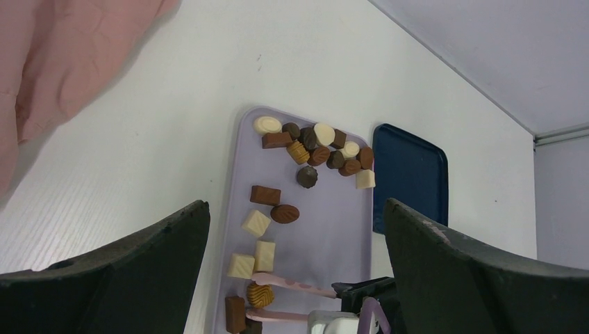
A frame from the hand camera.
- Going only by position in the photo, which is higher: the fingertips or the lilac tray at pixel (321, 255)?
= the fingertips
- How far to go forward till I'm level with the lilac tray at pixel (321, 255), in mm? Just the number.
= 85
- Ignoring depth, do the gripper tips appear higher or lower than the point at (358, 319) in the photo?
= higher
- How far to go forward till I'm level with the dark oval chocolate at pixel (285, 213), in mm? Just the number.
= 113
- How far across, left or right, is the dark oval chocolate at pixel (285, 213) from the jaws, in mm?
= 15 to the left
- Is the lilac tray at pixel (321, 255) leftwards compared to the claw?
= no
